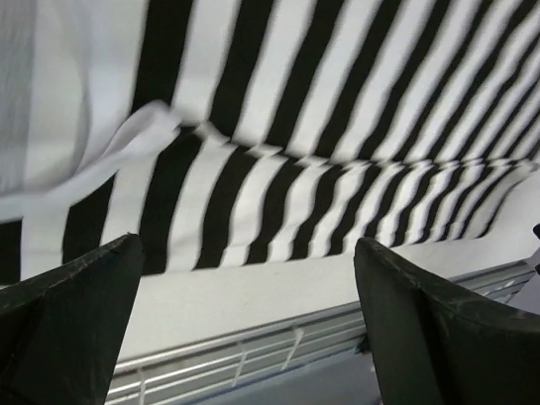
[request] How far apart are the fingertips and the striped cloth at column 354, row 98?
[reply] 13.4 centimetres
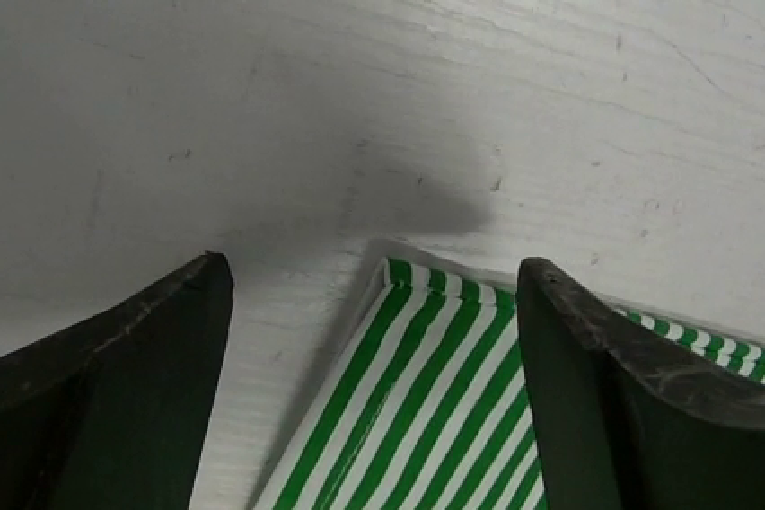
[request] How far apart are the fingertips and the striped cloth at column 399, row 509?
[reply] 8.0 centimetres
